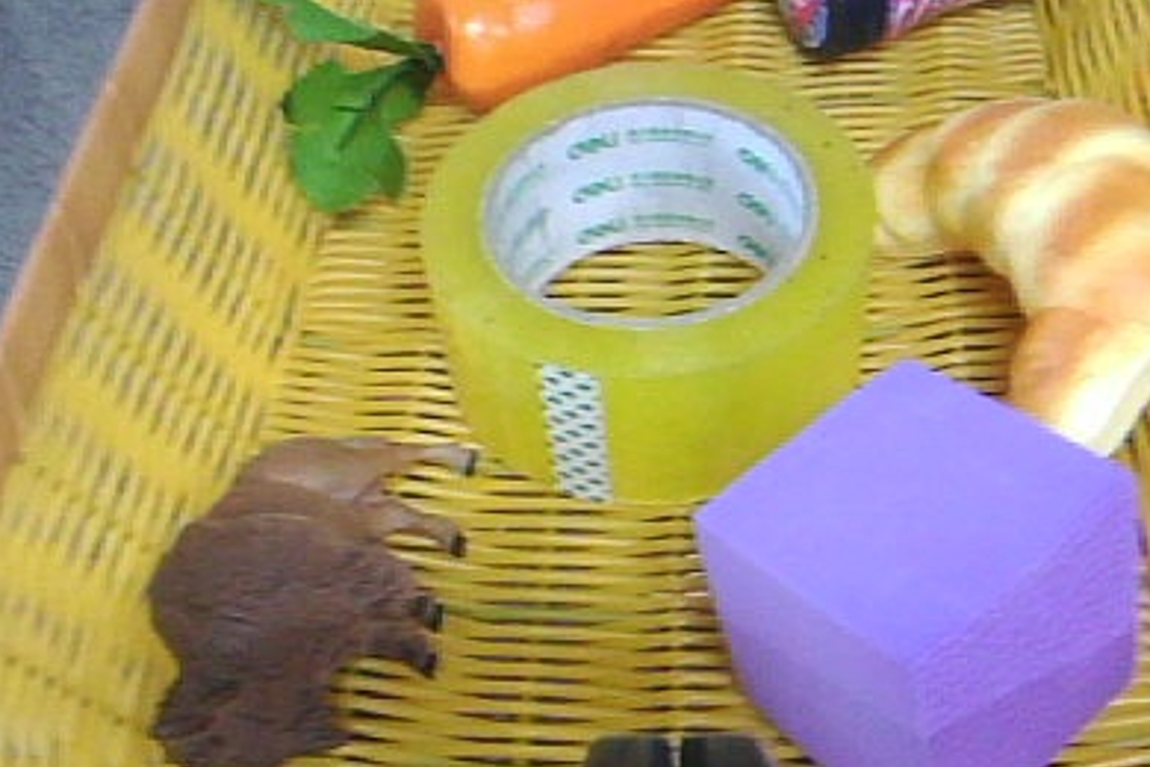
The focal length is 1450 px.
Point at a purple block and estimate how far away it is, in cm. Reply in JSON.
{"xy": [924, 570], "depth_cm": 25.8}
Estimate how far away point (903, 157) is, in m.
0.383
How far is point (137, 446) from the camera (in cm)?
32.7
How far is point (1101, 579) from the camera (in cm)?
26.8
